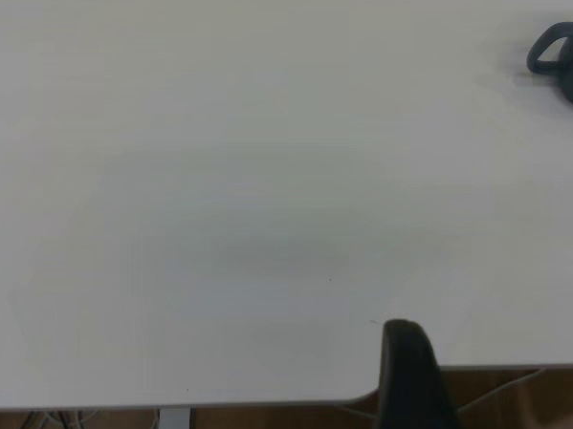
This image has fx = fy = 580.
Q: From the camera, how far is the point at (x=41, y=28)?
[A] 59.9 cm [B] 116.7 cm
A: [A] 59.9 cm
Q: For this image, determine the depth of the point at (x=354, y=100).
[A] 37.0 cm [B] 56.7 cm [C] 86.8 cm [D] 132.9 cm
A: [B] 56.7 cm
Q: Could you figure out which of the point at (x=445, y=114) and the point at (x=472, y=401) is farther away?
[A] the point at (x=472, y=401) [B] the point at (x=445, y=114)
A: [A] the point at (x=472, y=401)
Q: At what distance from the camera does the point at (x=368, y=213) appear?
[A] 85.5 cm [B] 51.5 cm [C] 141.9 cm
A: [B] 51.5 cm
